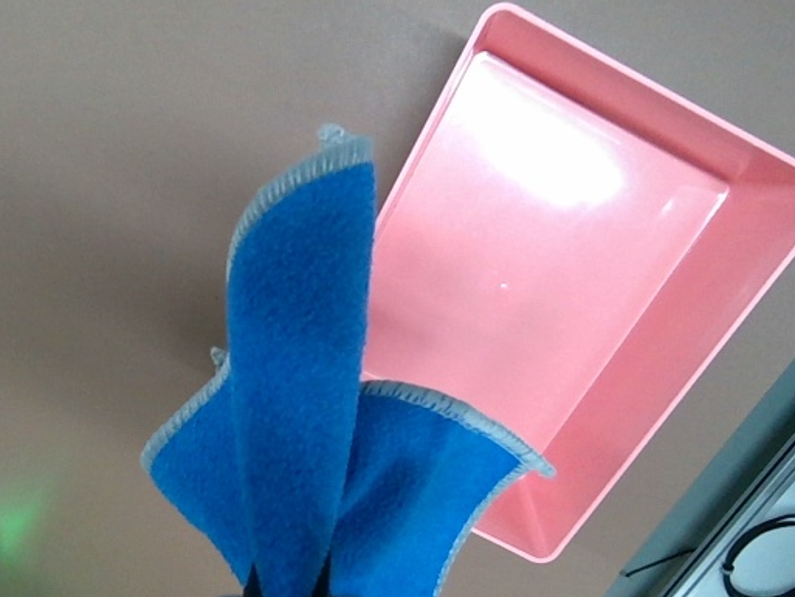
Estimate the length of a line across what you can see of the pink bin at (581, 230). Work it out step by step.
Physical size ≈ 25.5 cm
Edges: (385, 209), (695, 378)
Size in the image = √((695 - 385)² + (378 - 209)²) = 353 px
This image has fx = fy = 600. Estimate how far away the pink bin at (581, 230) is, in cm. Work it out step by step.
Depth = focal length · physical size / size in the image = 600 · 25.5 / 353 = 43.3 cm
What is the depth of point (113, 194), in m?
0.50
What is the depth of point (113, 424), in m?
0.58
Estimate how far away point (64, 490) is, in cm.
61.3
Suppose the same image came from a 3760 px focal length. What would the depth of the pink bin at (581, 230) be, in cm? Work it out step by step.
Depth = focal length · physical size / size in the image = 3760 · 25.5 / 353 = 271.6 cm
